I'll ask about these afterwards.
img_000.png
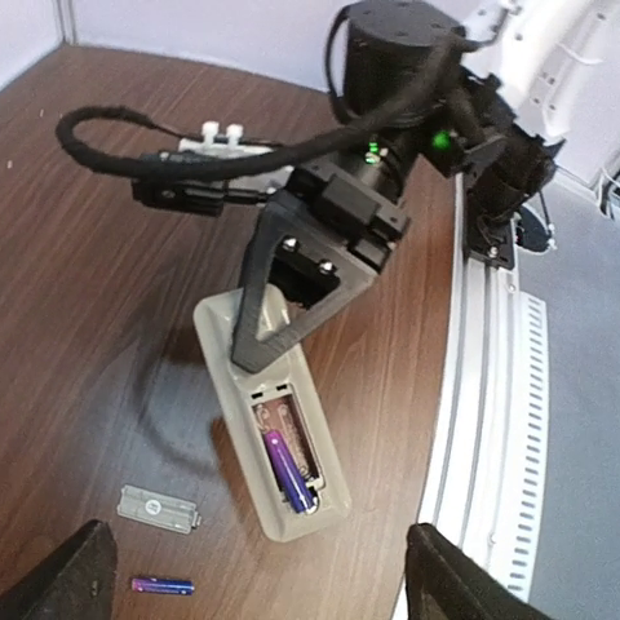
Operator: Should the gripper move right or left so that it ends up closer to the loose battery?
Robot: left
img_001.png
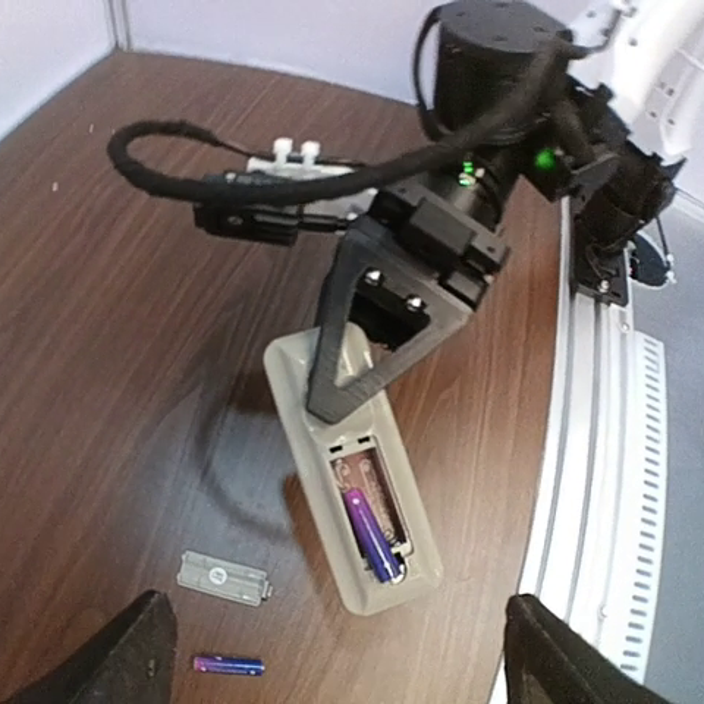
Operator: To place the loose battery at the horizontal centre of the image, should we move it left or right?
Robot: right
